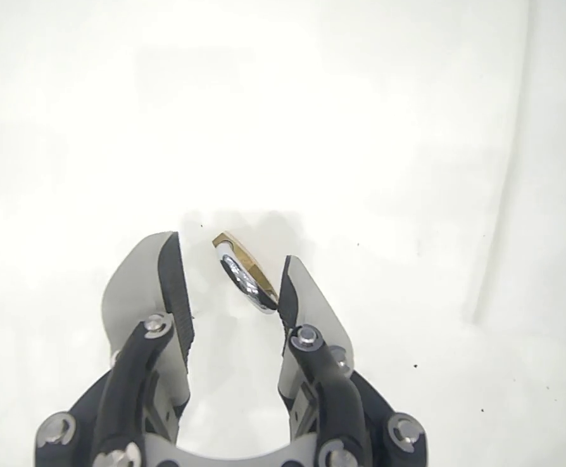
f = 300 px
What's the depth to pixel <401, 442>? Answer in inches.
around 2.9 inches
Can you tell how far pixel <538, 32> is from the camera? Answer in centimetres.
around 19.5 centimetres
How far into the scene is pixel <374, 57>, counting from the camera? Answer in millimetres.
around 186 millimetres
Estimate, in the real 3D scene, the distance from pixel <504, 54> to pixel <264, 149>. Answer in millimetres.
around 149 millimetres
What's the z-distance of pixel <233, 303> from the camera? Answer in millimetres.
around 181 millimetres
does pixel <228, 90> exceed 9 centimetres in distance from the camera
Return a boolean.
true
